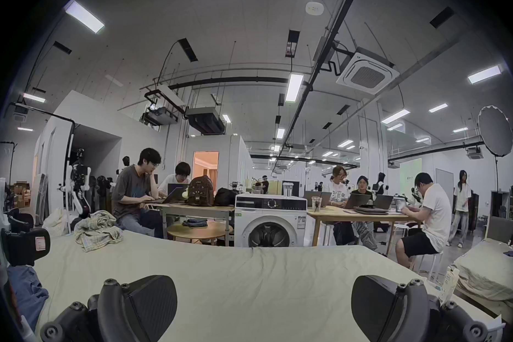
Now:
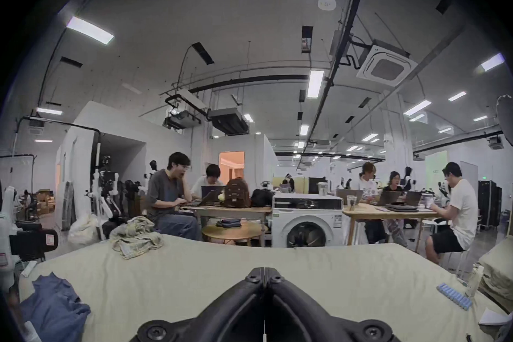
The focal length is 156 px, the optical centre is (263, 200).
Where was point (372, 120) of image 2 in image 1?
[349, 126]
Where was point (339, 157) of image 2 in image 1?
[314, 162]
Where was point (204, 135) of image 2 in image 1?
[180, 134]
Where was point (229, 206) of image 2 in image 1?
[193, 204]
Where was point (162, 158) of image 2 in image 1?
[135, 154]
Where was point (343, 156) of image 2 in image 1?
[319, 161]
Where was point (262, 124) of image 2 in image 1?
[240, 126]
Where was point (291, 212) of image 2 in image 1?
[254, 212]
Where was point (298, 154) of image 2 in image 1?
[274, 158]
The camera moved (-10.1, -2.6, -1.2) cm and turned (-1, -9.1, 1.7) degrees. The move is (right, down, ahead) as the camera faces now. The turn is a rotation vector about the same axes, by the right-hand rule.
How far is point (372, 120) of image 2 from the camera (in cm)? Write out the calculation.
In image 1: (349, 126)
Lens distortion: too large to triangulate
Depth ≈ 540.3 cm
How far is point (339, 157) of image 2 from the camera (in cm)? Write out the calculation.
In image 1: (314, 162)
Lens distortion: too large to triangulate
Depth ≈ 734.6 cm
